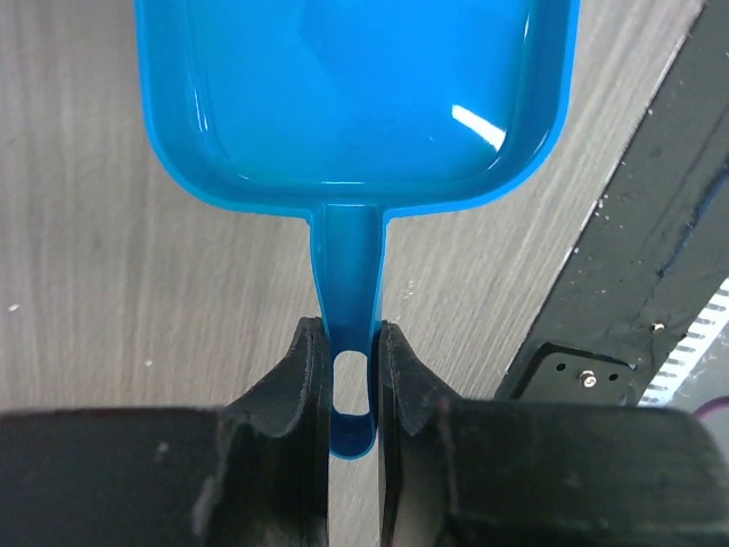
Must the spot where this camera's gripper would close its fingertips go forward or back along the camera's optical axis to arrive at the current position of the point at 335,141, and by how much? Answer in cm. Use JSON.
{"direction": "back", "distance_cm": 2.1}

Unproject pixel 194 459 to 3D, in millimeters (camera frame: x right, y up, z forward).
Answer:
(-12, -13, 32)

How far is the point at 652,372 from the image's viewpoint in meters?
0.300

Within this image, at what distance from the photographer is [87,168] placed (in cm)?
20.6

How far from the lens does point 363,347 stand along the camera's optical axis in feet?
0.425

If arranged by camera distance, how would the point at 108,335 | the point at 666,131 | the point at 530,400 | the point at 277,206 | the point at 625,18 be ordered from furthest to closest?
1. the point at 530,400
2. the point at 108,335
3. the point at 666,131
4. the point at 625,18
5. the point at 277,206

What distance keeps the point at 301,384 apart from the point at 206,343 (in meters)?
0.186

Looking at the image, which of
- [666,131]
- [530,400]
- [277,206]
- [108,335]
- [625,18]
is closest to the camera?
[277,206]

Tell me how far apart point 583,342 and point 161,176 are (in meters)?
0.263

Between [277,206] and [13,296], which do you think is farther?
[13,296]

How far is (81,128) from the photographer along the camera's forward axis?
0.198 metres

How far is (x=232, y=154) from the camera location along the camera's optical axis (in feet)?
0.422

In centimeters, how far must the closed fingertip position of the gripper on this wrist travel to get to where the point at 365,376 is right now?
13.7

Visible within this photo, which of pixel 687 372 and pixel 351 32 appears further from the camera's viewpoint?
pixel 687 372

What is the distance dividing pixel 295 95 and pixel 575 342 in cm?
23.9

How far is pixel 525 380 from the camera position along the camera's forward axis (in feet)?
0.971

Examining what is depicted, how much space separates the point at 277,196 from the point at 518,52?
79 millimetres

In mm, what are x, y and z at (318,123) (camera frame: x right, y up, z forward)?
(-13, 43, 127)

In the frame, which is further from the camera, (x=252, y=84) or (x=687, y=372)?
(x=687, y=372)

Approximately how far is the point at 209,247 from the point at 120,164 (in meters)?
0.056

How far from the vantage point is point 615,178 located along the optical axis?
9.27 inches

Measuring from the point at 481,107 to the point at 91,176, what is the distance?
7.12 inches

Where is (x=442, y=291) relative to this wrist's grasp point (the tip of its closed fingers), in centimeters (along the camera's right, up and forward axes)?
(4.7, 1.0, 10.7)

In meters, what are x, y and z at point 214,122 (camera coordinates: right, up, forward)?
(-0.043, 0.044, 0.126)

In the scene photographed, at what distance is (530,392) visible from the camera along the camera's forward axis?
298mm

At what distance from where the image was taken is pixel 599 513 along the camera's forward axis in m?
0.030

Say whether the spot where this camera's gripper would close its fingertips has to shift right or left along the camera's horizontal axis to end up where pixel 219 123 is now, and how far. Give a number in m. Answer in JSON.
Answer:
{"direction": "left", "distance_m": 0.038}
